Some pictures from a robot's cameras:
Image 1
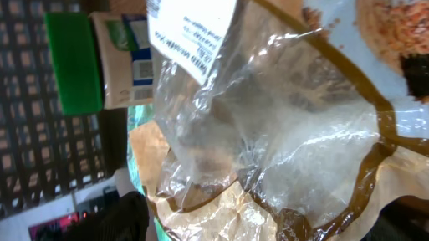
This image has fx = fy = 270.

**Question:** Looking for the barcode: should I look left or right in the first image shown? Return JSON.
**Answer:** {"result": "left"}

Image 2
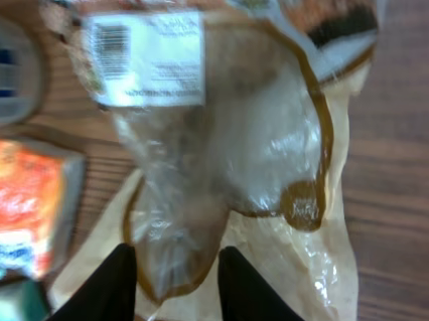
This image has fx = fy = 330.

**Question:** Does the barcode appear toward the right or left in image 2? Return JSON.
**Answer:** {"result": "left"}

